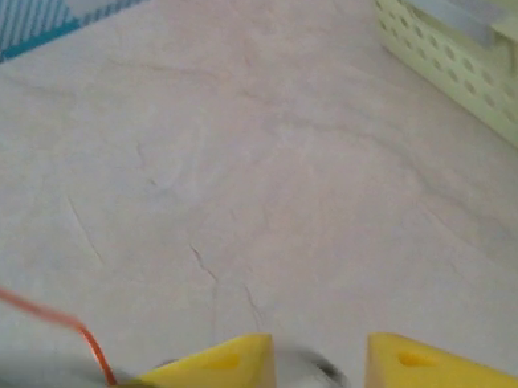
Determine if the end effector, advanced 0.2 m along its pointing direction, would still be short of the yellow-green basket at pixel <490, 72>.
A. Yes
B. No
B

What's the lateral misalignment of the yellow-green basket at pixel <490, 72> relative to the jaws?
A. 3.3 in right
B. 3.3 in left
A

